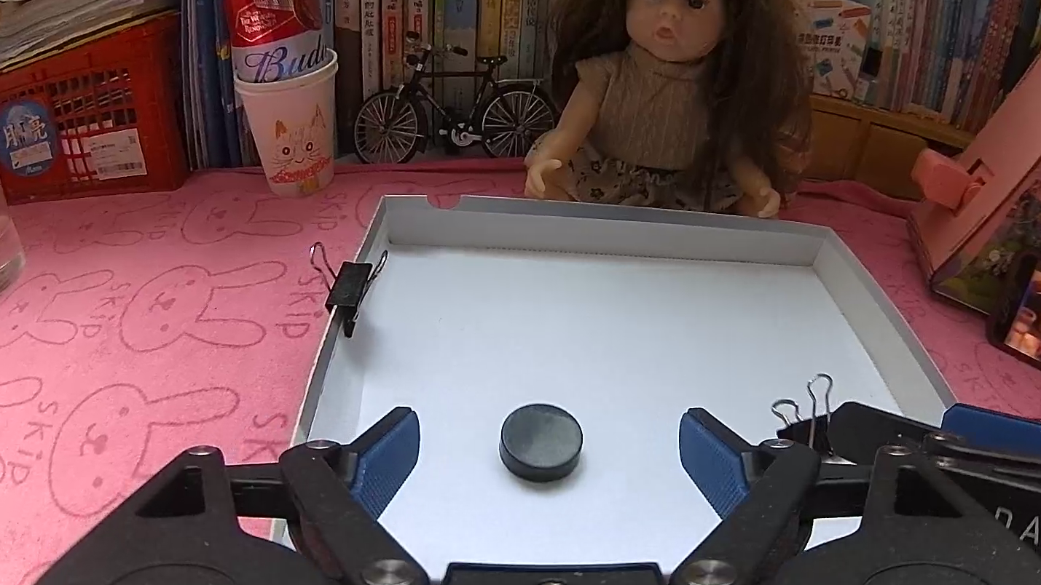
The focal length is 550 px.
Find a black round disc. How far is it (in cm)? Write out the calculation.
Location: (540, 450)
Endpoints: (499, 443), (582, 443)
Apparent size = 582 - 499 = 83 px
Physical size ≈ 3.4 cm
Depth = focal length · physical size / apparent size = 550 · 3.4 / 83 = 22.5 cm
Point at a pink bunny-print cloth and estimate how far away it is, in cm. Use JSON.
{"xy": [142, 336], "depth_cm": 24.5}
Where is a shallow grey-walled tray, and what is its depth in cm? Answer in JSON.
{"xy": [599, 237], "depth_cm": 34.4}
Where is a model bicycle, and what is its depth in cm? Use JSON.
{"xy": [454, 115], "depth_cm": 43.8}
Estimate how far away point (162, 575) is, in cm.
4.8
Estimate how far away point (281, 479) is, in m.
0.084
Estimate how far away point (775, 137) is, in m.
0.371
